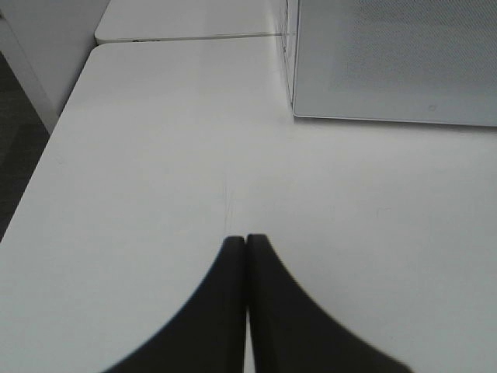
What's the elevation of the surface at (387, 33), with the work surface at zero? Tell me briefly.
Its height is 136mm.
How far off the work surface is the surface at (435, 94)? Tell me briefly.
Its height is 56mm.
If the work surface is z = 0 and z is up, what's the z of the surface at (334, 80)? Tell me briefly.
It's 76mm up.
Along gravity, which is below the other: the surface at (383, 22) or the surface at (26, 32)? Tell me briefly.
It's the surface at (26, 32).
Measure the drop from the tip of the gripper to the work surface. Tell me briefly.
The tips are 239mm up.
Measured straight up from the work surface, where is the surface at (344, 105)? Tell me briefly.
Its height is 35mm.
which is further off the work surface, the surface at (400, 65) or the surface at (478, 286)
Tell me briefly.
The surface at (400, 65) is higher.
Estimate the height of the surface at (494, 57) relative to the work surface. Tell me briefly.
Its height is 104mm.
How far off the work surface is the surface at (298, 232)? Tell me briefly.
Its height is 0mm.
